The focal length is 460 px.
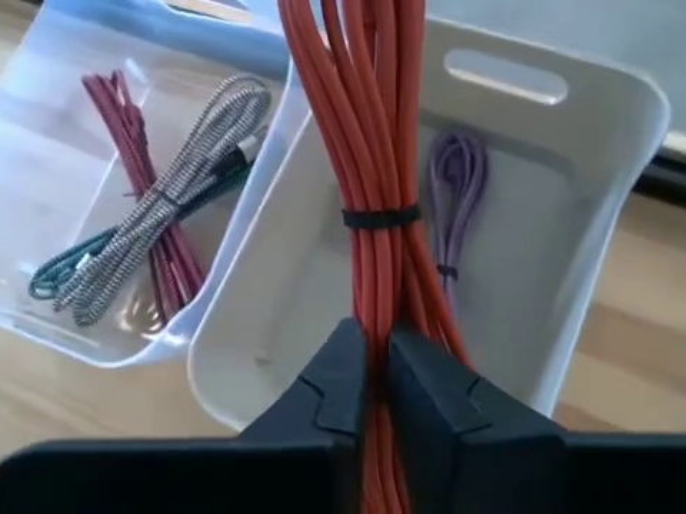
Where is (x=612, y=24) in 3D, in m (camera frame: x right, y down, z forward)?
(0.168, -0.145, 0.288)

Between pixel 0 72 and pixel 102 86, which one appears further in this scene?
pixel 0 72

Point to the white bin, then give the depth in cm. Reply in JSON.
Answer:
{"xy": [586, 214], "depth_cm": 23.0}

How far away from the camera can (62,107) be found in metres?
0.323

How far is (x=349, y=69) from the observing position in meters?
0.093

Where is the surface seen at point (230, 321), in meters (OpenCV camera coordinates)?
(-0.048, 0.027, 0.195)

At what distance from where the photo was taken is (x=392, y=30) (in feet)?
0.311

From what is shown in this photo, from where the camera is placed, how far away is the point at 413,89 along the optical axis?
9.9 cm

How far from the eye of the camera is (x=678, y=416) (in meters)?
0.224

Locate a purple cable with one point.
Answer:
(456, 180)

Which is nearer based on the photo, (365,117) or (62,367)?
(365,117)

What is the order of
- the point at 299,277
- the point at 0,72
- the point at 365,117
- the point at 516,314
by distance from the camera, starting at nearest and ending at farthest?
1. the point at 365,117
2. the point at 516,314
3. the point at 299,277
4. the point at 0,72

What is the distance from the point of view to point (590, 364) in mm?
234

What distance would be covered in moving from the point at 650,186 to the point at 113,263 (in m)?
0.290

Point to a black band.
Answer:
(380,216)

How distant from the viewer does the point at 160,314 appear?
25.5cm

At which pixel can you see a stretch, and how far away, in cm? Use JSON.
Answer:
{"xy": [373, 309], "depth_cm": 10.0}

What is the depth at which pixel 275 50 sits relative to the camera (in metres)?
0.274

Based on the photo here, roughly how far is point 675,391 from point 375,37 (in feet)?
0.761

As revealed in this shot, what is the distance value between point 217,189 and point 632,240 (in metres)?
0.230
